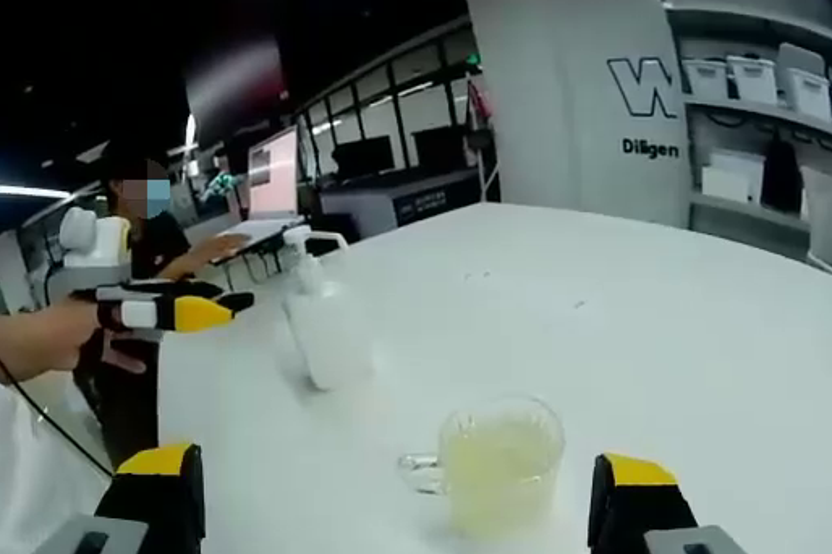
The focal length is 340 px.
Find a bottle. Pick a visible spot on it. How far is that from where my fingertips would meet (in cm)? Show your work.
Where the fingertips would meet: at (413, 432), depth ≈ 12.8 cm
Bottle: at (322, 310), depth ≈ 38.5 cm
Forward = object depth - fingertip depth = 38.5 - 12.8 = 25.7 cm
Right of the fingertips ≈ -8.2 cm
Down from the fingertips ≈ -3.6 cm
Distance = sqrt(forward^2 + right^2 + down^2) = sqrt(25.7^2 + (-8.2)^2 + (-3.6)^2) = 27.2 cm
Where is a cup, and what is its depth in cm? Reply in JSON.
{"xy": [502, 446], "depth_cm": 20.3}
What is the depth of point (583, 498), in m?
0.202
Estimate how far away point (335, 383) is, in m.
0.413
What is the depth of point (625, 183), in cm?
188.2
